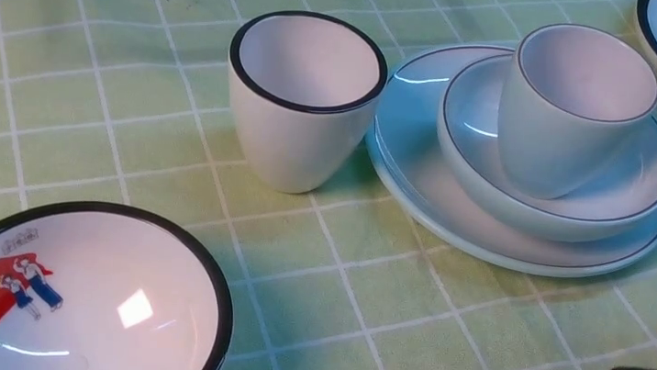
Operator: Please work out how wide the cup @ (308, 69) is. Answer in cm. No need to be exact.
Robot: 7 cm
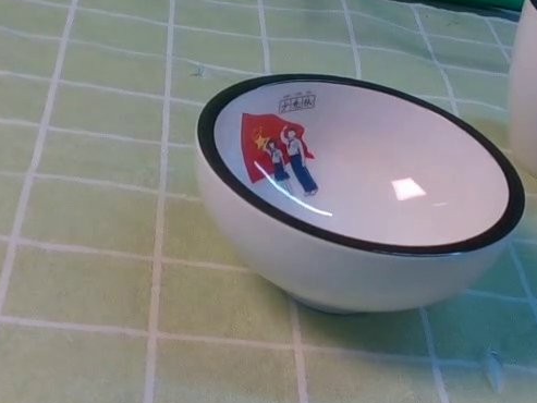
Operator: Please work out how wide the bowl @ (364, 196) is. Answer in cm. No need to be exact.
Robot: 11 cm
